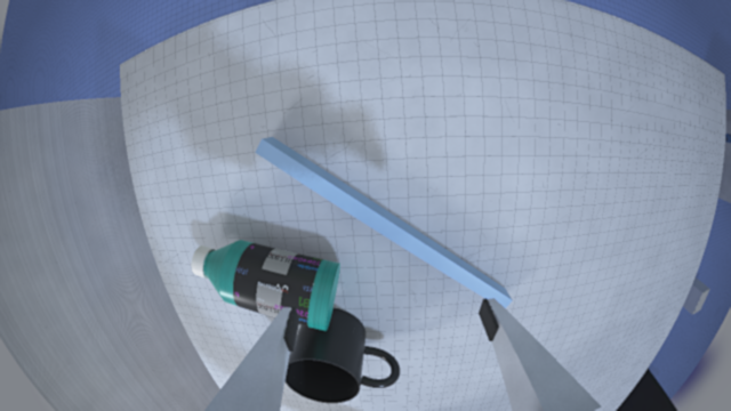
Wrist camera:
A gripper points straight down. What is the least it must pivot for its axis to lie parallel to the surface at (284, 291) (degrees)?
61
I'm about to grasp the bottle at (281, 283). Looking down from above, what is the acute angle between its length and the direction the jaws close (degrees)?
12
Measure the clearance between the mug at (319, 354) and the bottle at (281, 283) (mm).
8
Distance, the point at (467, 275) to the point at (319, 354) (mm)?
145
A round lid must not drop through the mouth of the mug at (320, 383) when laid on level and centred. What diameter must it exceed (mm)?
71
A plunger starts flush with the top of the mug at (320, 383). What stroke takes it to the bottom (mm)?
67
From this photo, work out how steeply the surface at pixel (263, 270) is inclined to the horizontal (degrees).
53
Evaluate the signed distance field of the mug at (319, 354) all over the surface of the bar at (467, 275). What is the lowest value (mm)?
102
